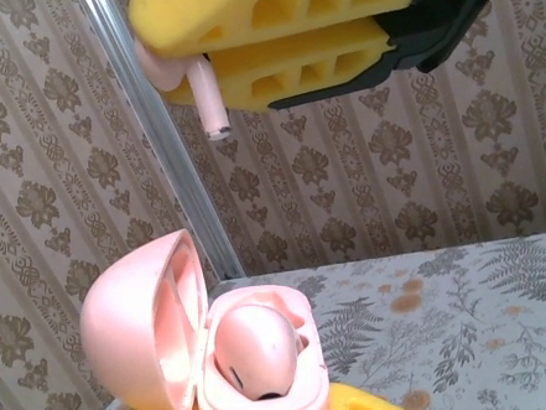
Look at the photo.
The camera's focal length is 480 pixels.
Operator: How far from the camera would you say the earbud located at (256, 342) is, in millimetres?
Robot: About 69 mm.
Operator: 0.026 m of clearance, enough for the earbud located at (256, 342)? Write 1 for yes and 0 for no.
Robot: 1
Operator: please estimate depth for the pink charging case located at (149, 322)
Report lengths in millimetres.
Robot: About 64 mm.
